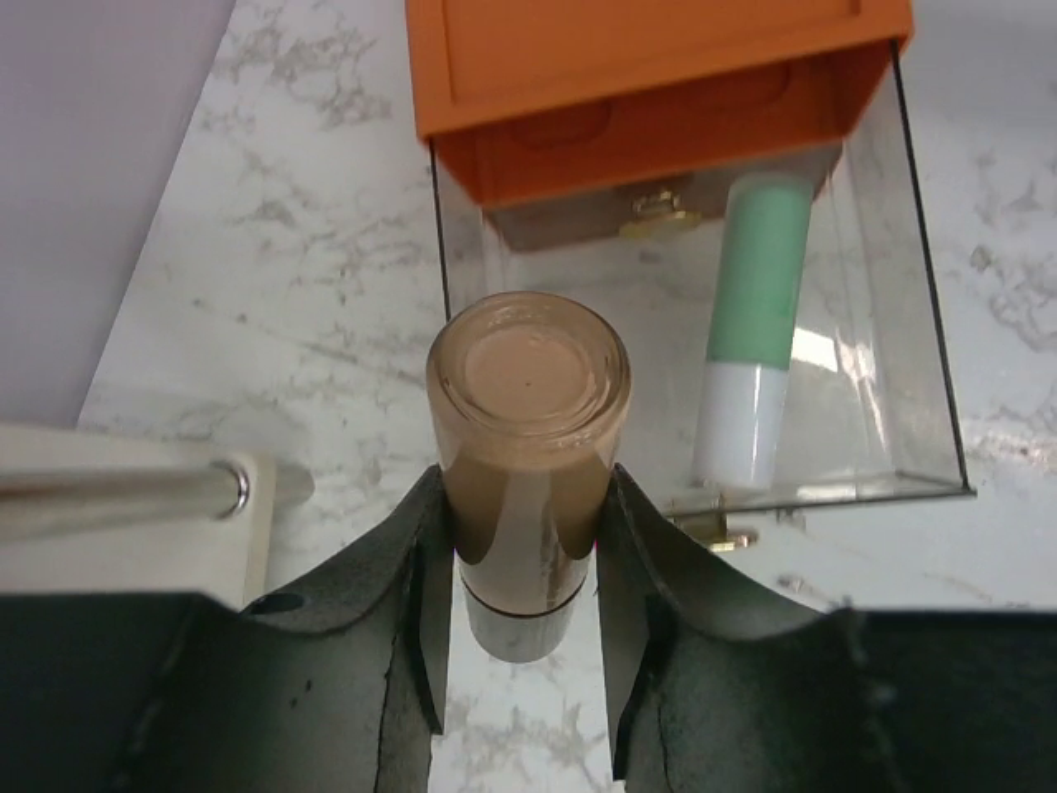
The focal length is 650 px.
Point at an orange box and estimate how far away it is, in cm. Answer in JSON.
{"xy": [644, 66], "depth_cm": 21.2}
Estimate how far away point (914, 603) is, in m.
0.32
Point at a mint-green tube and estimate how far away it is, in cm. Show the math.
Position in the image: (757, 314)
Edge pixels: (729, 492), (774, 173)
Apparent span = √((774 - 729)² + (492 - 173)²) = 322 px
Physical span ≈ 11.9 cm
Distance from the camera = focal length × physical span / apparent span = 650 × 11.9 / 322 = 24.0 cm
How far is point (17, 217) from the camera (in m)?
0.35
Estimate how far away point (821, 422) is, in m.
0.33
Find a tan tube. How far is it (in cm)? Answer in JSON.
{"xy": [529, 430], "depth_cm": 9.5}
